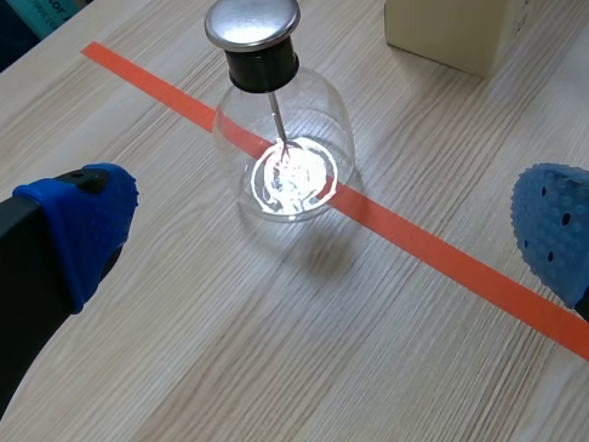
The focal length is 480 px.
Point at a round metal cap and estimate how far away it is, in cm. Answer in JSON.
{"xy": [257, 16], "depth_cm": 23.8}
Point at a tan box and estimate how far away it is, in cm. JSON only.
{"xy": [459, 3], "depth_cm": 34.5}
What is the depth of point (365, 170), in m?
0.359
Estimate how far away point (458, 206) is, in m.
0.328
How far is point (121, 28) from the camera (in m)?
0.513
